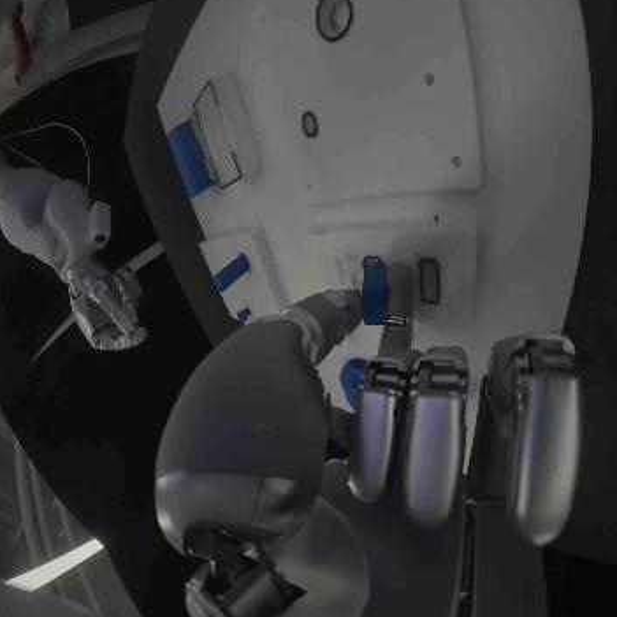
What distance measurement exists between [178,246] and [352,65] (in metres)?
0.460

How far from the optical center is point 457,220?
9.8 centimetres

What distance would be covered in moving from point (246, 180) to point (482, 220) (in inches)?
7.05

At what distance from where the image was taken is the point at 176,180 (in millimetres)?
317

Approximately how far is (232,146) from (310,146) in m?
0.068

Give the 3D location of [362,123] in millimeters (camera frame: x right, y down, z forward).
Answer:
(24, -72, 101)

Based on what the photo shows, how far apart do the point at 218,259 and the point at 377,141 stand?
22.9cm

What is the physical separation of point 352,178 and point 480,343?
10.6 centimetres

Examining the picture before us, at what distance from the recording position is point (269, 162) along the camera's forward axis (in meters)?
0.168

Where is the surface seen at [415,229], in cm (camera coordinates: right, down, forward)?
(5.2, -3.2, 10.9)

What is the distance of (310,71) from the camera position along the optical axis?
10.5 centimetres

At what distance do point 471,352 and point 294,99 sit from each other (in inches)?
6.33

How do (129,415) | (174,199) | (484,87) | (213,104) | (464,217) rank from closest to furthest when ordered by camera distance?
(484,87)
(464,217)
(213,104)
(174,199)
(129,415)

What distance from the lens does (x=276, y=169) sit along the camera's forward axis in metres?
0.167

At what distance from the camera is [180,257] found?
47.3cm

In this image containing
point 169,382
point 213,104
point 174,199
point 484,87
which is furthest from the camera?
point 169,382

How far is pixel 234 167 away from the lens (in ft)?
0.553

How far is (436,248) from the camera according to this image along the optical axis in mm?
106

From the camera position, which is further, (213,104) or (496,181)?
(213,104)

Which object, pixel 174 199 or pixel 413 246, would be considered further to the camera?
pixel 174 199

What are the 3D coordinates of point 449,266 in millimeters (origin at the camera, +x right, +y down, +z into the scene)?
(69, -18, 104)

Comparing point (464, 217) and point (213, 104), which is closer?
point (464, 217)

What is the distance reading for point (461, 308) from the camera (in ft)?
0.356
